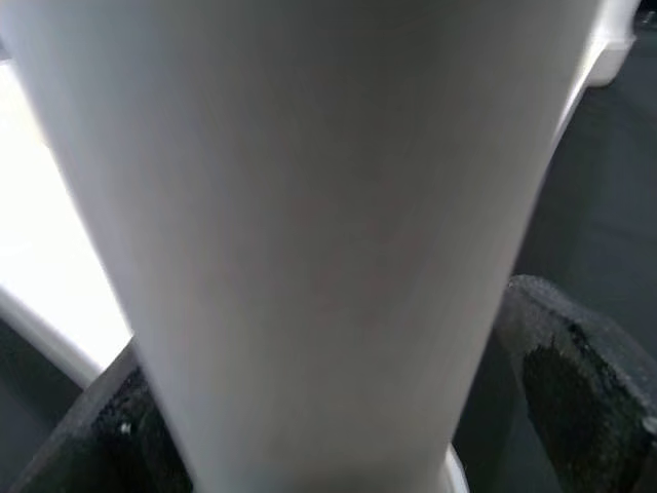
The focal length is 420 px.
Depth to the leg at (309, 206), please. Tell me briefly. 4 centimetres or so.
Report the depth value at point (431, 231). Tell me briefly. 5 centimetres or so.
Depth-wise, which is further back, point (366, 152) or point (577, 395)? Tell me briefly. The more distant is point (577, 395).
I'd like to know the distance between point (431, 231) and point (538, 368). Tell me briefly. About 5 centimetres.
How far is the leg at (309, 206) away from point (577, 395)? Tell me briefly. I get 6 centimetres.
